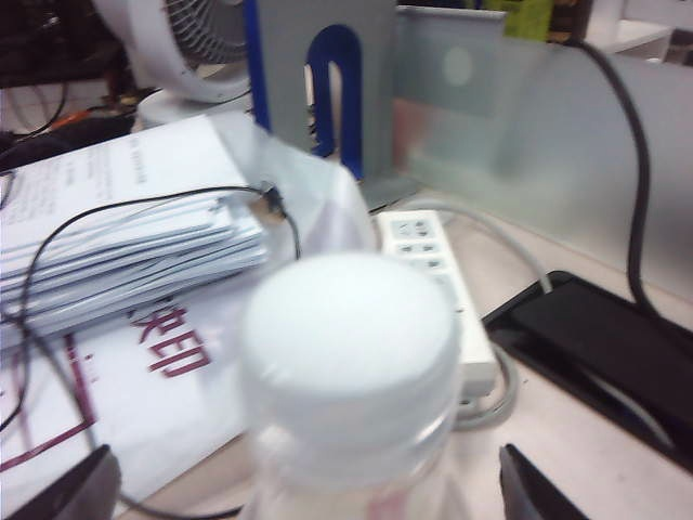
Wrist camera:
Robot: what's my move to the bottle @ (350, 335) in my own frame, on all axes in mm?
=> right: 9 mm, up: 30 mm and back: 1 mm
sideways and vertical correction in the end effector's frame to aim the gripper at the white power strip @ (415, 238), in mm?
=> right: 54 mm and down: 113 mm
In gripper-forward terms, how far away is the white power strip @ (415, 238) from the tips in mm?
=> 287 mm
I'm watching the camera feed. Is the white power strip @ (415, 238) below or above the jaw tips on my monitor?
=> above
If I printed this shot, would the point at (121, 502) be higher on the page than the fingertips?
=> no
